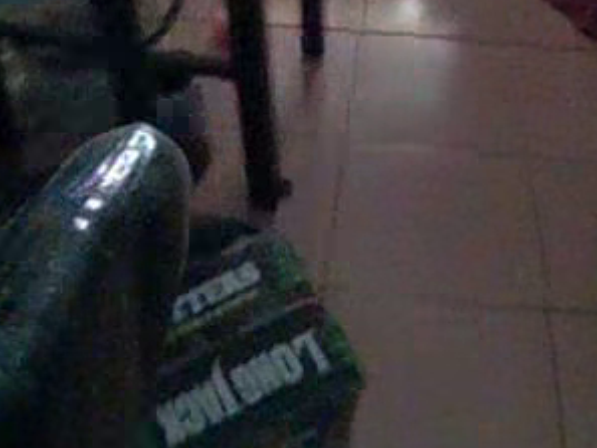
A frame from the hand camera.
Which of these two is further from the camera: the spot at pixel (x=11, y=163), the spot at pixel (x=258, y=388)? the spot at pixel (x=11, y=163)
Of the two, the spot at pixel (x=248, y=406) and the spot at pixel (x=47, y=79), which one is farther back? the spot at pixel (x=47, y=79)
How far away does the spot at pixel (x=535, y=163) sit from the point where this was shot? 108.4 cm
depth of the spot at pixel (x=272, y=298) 79.3 cm
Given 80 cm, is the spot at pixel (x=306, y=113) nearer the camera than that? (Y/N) N
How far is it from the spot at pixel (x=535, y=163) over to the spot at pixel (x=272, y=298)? 47.5 cm
